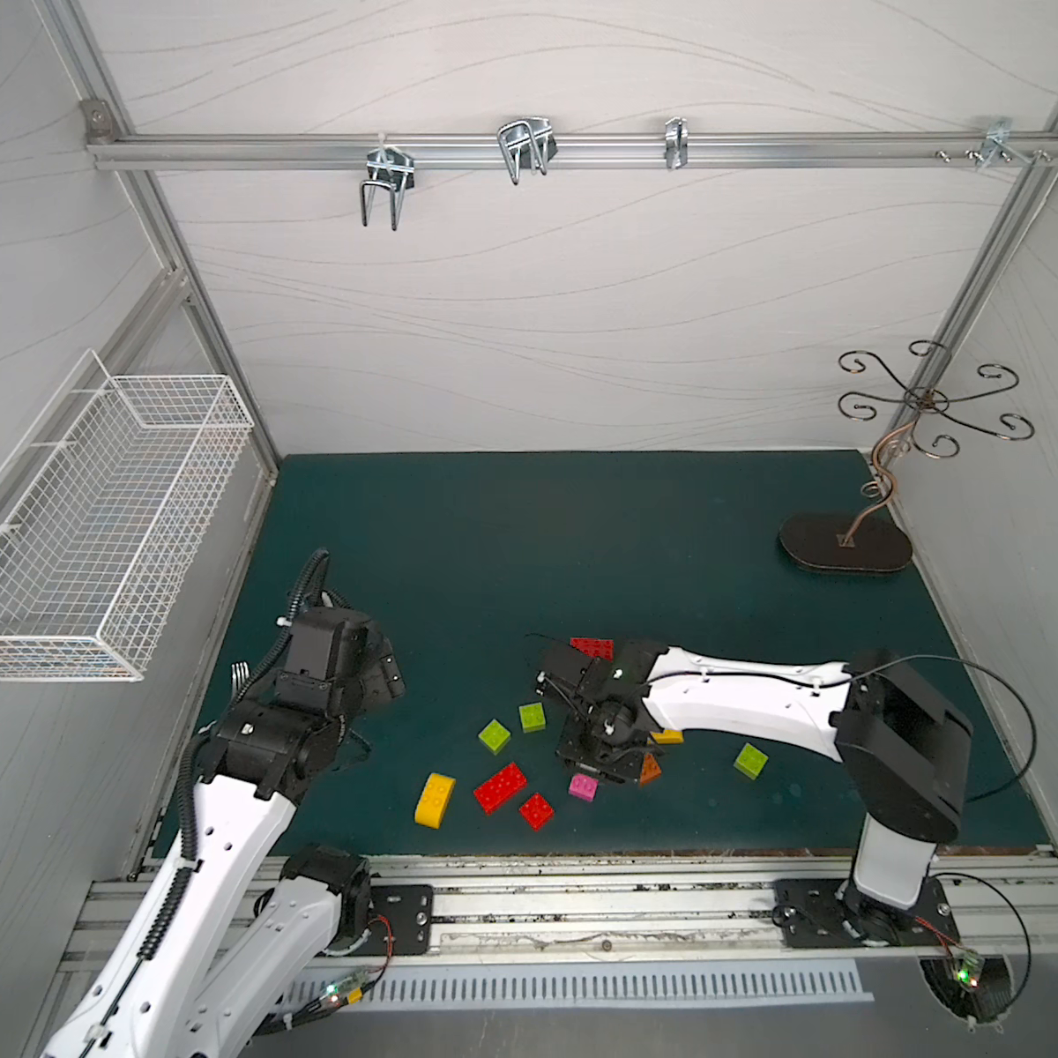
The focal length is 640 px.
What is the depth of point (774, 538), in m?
1.122
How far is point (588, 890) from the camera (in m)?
0.783
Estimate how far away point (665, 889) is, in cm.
78.4
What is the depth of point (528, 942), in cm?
73.9
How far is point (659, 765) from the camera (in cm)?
85.8
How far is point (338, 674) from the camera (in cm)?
57.0
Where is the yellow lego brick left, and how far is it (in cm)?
(438, 789), 83.2 cm
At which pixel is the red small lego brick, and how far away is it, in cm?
(537, 811), 81.3 cm
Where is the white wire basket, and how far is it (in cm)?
(74, 554), 69.9 cm
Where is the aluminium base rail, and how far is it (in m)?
(509, 908), 0.762 m
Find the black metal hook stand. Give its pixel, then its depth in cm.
(823, 540), 110.0 cm
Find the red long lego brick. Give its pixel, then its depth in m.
(496, 793), 0.826 m
